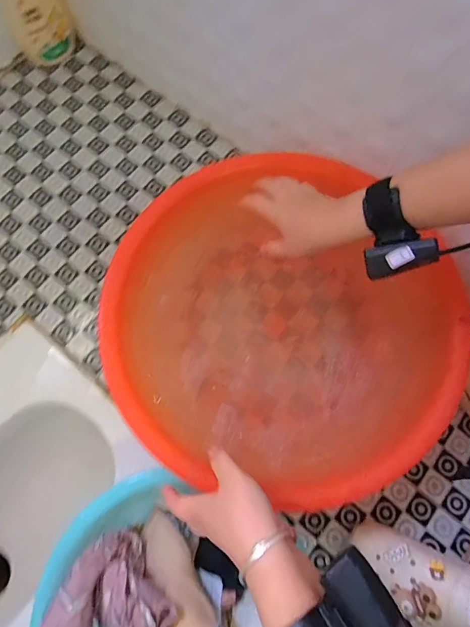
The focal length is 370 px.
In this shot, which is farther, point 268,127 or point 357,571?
point 268,127

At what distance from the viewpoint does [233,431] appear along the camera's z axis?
491 millimetres

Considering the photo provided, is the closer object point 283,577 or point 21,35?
point 283,577

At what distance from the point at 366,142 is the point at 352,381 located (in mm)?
320

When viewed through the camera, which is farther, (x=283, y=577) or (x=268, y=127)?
(x=268, y=127)

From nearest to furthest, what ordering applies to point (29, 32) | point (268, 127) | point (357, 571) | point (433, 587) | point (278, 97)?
point (357, 571), point (433, 587), point (278, 97), point (268, 127), point (29, 32)

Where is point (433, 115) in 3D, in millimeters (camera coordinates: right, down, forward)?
(220, -219, 405)

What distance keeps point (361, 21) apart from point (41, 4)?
579 mm

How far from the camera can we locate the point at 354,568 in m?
0.256

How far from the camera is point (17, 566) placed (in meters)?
0.638

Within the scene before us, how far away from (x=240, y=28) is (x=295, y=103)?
11.3 centimetres

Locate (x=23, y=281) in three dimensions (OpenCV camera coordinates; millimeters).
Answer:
(-353, -53, 617)

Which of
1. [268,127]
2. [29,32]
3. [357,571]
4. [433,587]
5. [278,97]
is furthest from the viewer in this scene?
[29,32]

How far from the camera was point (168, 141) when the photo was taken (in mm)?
688

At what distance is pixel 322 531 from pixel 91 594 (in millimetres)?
298

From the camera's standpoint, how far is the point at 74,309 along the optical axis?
60.1cm

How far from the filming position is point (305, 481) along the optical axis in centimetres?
46.0

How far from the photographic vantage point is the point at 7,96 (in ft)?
2.301

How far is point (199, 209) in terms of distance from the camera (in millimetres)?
566

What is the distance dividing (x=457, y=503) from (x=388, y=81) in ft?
1.817

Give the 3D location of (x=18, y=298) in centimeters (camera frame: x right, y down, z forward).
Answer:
(-35.4, -2.4, 60.6)

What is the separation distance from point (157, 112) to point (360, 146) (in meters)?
0.411

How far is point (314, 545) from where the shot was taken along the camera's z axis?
50.3cm
